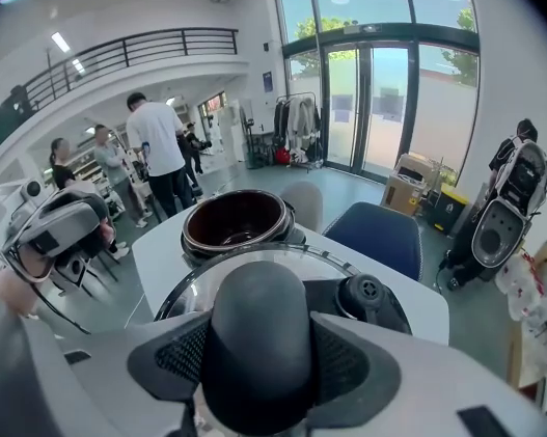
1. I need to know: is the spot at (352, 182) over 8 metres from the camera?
No.
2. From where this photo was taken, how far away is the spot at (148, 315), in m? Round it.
Maybe 1.07 metres.
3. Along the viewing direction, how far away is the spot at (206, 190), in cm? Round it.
The camera is 354 centimetres from the spot at (206, 190).
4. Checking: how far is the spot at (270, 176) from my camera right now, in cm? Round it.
The camera is 384 centimetres from the spot at (270, 176).
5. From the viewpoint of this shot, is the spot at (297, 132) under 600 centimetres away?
Yes.
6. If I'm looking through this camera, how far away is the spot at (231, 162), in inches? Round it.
Maybe 214 inches.
